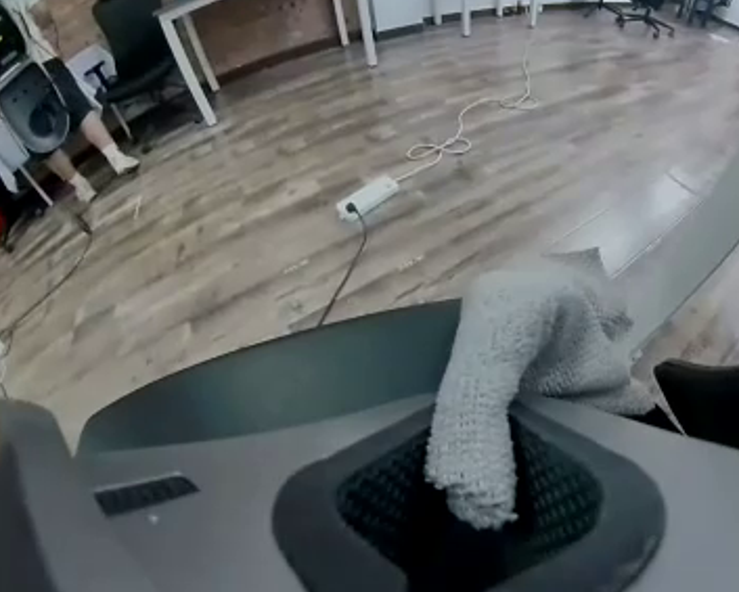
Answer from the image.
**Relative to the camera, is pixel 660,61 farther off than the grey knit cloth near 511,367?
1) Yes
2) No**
1

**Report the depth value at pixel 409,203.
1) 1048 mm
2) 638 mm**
1

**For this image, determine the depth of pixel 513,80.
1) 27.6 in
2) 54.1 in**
2

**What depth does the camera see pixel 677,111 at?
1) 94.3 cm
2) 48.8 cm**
1

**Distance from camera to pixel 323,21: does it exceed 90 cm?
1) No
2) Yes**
2

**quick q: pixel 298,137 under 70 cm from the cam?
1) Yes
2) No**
2

